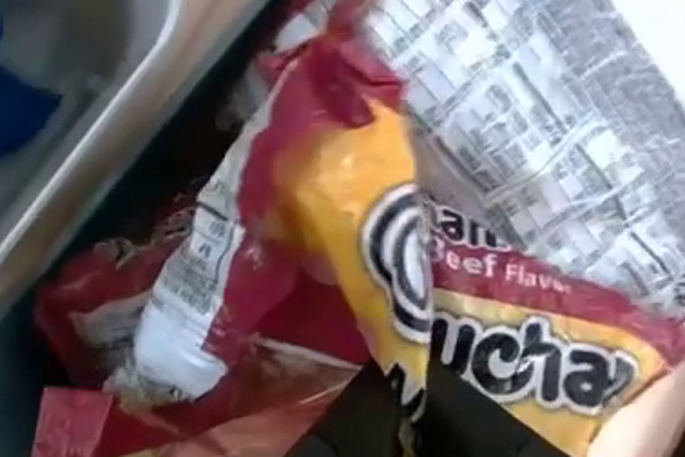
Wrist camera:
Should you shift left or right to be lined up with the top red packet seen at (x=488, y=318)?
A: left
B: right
B

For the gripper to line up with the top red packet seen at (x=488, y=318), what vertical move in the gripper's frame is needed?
1.5 cm up

